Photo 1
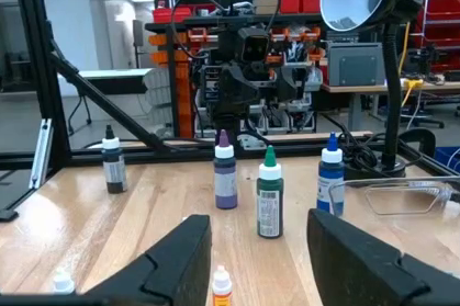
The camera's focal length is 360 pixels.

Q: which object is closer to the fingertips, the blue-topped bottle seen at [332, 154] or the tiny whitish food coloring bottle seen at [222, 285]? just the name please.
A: tiny whitish food coloring bottle
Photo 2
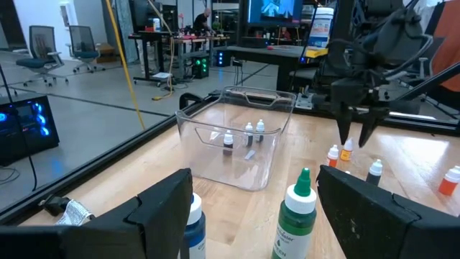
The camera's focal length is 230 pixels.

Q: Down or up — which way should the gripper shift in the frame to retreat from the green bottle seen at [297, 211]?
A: up
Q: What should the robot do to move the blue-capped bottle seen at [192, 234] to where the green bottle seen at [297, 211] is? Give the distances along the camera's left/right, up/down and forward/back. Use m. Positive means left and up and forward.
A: (-0.094, 0.018, 0.006)
